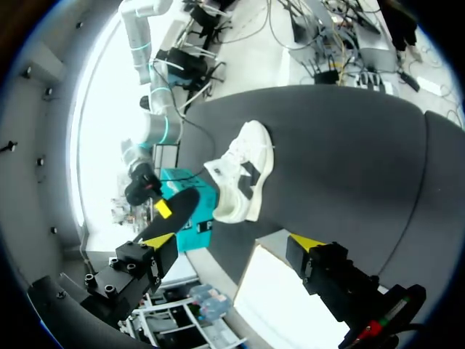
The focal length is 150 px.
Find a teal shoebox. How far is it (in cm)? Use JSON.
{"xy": [194, 236], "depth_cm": 60.6}
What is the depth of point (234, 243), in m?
0.522
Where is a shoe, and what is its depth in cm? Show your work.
Pixel: (241, 171)
Opposite edges: (236, 138), (245, 219)
Size in pixels = sqrt((245 - 236)^2 + (219 - 138)^2) = 81 px
Actual size: about 22.3 cm
Distance = focal length * actual size / size in pixels = 150 * 22.3 / 81 = 41.3 cm
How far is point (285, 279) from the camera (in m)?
0.232
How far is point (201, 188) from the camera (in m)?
0.622
